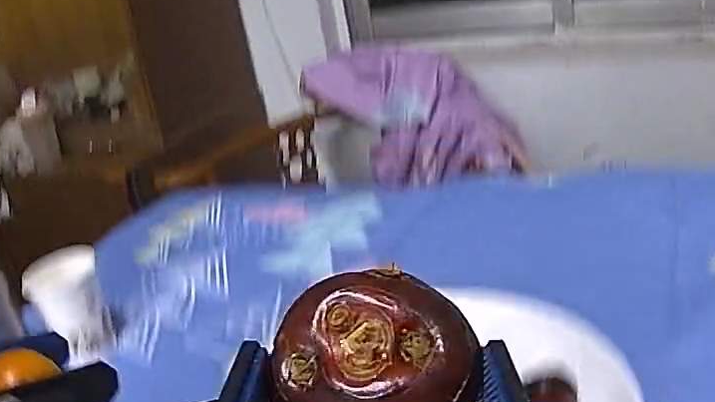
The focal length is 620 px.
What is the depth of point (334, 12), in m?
1.555
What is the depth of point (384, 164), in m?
1.266
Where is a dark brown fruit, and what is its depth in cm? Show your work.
Pixel: (373, 386)
Edge pixels: (271, 369), (481, 369)
Apparent size = 481 − 271 = 210 px
True size ≈ 4.1 cm
Distance from the camera = focal length × true size / apparent size = 620 × 4.1 / 210 = 12.1 cm
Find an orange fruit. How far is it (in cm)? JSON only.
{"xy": [14, 371], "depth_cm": 19.3}
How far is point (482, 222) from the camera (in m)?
0.596
